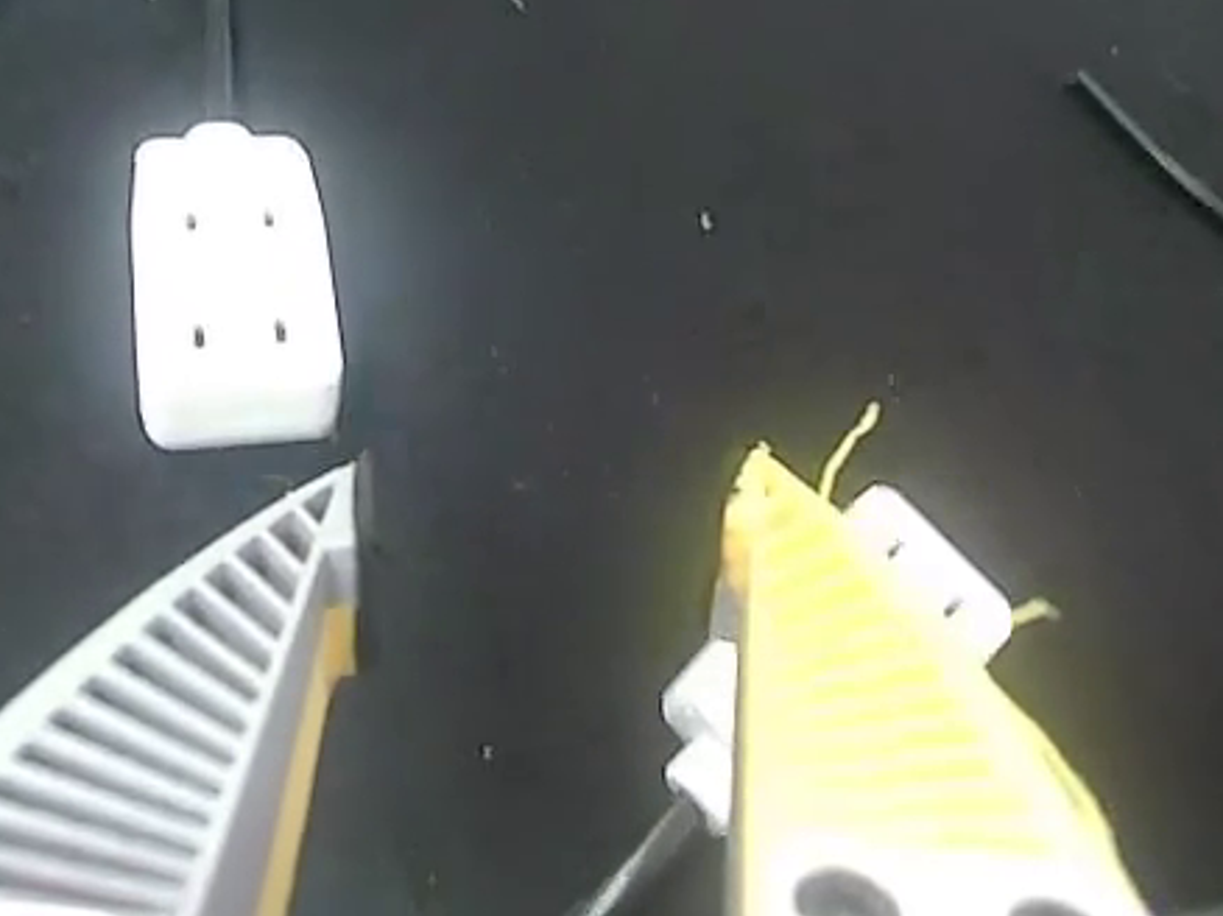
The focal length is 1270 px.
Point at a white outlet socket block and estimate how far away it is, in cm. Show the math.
Position in the image: (235, 297)
Opposite edges: (136, 289), (331, 280)
Span in pixels = √((331 - 136)² + (289 - 280)²) = 195 px
Real span ≈ 3.0 cm
Depth = focal length · real span / span in pixels = 1270 · 3.0 / 195 = 19.5 cm
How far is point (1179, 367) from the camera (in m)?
0.266
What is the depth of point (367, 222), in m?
0.238
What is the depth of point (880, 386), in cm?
24.7
